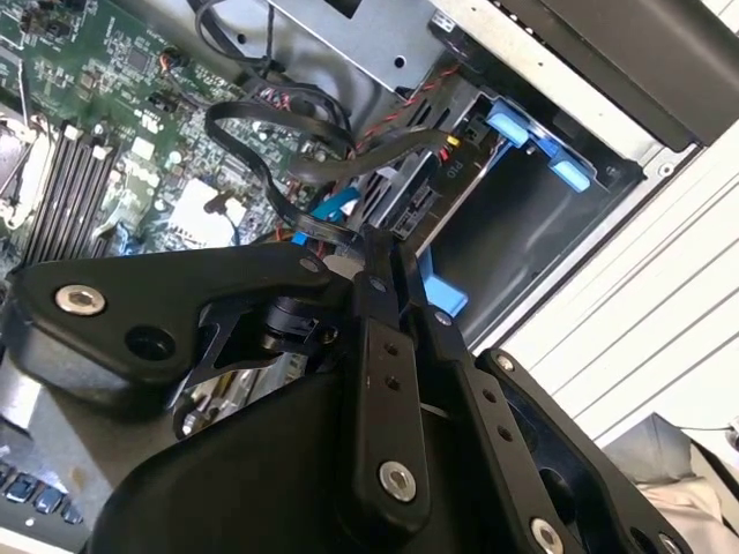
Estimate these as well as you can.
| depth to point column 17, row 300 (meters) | 0.066 |
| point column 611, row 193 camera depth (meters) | 0.181 |
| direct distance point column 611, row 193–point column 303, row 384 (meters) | 0.154 |
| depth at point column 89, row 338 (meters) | 0.066 |
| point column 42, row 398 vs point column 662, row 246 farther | point column 662, row 246 |
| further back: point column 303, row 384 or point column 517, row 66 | point column 517, row 66 |
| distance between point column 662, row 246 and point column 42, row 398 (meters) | 0.398 |
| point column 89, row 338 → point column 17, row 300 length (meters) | 0.012 |
